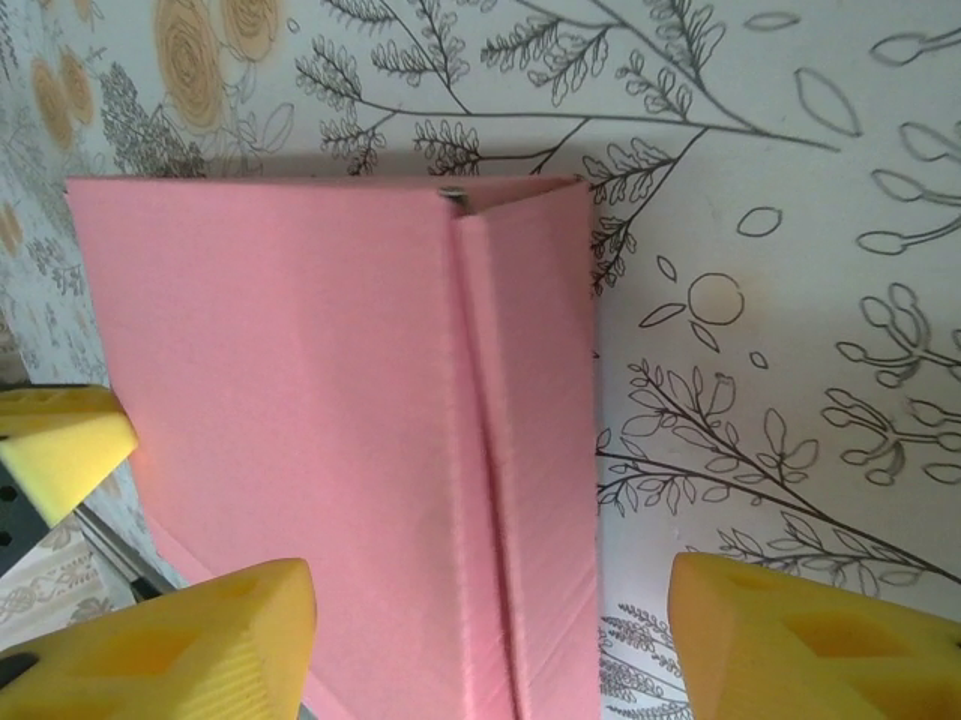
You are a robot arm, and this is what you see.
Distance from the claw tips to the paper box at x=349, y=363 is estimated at 1.9 in.
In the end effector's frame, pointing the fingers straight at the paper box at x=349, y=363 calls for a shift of 1.0 in left and 0.9 in up.
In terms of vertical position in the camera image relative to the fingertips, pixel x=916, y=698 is further down.
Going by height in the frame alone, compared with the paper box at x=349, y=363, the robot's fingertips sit lower.
